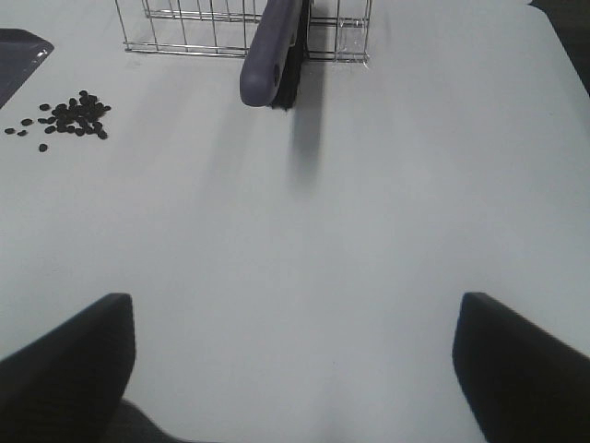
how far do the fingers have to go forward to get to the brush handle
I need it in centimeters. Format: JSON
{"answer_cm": 25.4}
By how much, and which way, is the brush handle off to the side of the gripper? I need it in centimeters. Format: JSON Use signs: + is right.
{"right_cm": -1.9}
